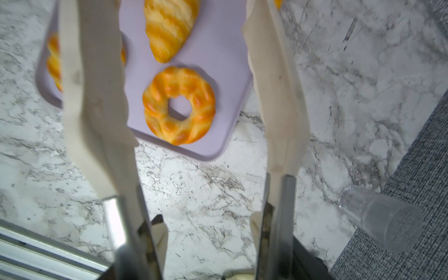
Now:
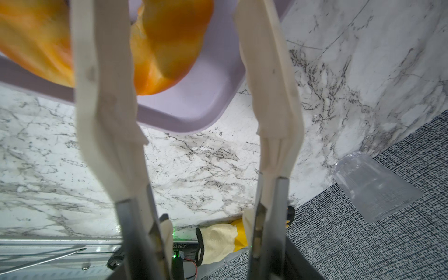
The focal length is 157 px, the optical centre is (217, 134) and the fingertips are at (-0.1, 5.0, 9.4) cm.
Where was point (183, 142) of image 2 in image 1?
[205, 173]
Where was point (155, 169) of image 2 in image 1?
[188, 195]
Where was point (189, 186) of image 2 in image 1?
[211, 215]
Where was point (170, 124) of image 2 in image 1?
[198, 158]
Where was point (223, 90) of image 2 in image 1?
[228, 127]
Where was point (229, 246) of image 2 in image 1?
out of view
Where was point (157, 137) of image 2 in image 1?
[191, 169]
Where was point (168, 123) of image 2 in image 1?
[197, 157]
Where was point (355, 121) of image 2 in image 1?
[327, 155]
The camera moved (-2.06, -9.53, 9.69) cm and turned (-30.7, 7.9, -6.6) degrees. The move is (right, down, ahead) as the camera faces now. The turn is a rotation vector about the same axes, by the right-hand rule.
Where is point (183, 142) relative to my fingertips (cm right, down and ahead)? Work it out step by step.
In image 1: (205, 173)
Lens distortion: small, but non-square pixels can throw off triangulation
Depth ≈ 16.2 cm
Right of the camera = (x − centre x) × depth ÷ focal length = (183 − 217) × 16.2 ÷ 157 = -3.5 cm
Down from the camera = (y − centre y) × depth ÷ focal length = (142 − 134) × 16.2 ÷ 157 = 0.8 cm
From the fingertips = (right, down, depth) − fingertips = (-3.5, 0.8, 16.2) − (-0.1, 5.0, 9.4) = (-3.4, -4.2, 6.8) cm
Between the fingers? no
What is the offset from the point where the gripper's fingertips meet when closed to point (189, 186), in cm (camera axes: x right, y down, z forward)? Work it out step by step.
In image 1: (211, 215)
Lens distortion: small
With the camera's turn undone = (211, 215) rotated by (30.7, -7.9, 6.6) degrees = (187, 123)
Disparity in y = 123 − 186 = -63 px
Pixels from centre = 123 − 134 = -11 px
Depth = (focal length × move down − pixels from centre × move ahead) ÷ disparity = (157 × (-9.53) − (-11) × 9.69) ÷ (-63) = (-1496.21 − (-106.59)) ÷ (-63) = -1389.62 ÷ (-63) = 22.1 cm
Right of the camera ≈ -4.0 cm
Down from the camera ≈ 6.8 cm
From the fingertips = (right, down, depth) − fingertips = (-4.0, 6.8, 22.1) − (-0.1, 5.0, 9.4) = (-3.9, 1.8, 12.7) cm
Between the fingers? no
